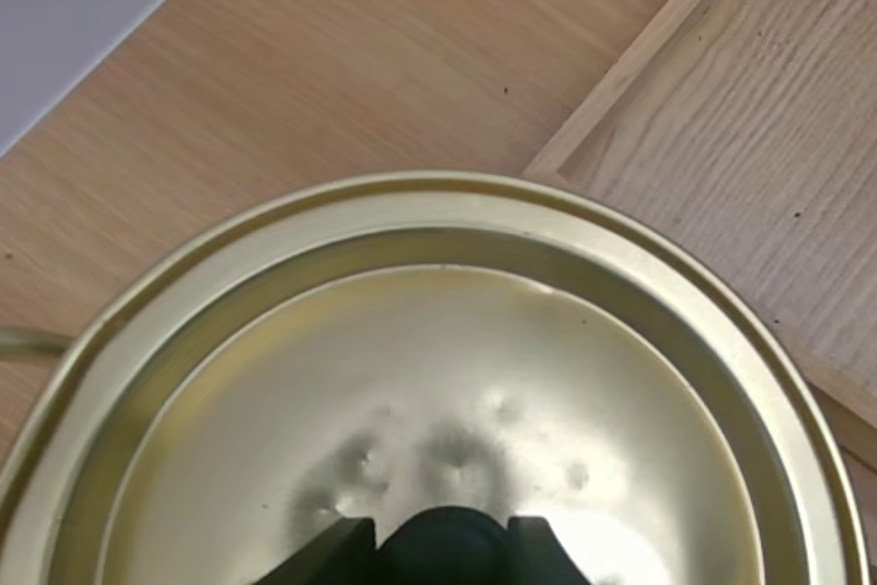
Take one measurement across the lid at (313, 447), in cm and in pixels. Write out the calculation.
Actual size ≈ 16.6 cm
Edges: (25, 427), (848, 485)
Apparent size = √((848 - 25)² + (485 - 427)²) = 825 px
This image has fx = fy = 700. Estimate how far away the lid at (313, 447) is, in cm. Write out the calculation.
Depth = focal length × actual size / apparent size = 700 × 16.6 / 825 = 14.1 cm
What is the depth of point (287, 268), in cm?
14.7
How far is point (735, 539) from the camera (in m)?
0.144
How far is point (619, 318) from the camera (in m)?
0.153
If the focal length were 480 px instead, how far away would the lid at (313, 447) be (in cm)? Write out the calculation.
Depth = focal length × actual size / apparent size = 480 × 16.6 / 825 = 9.7 cm
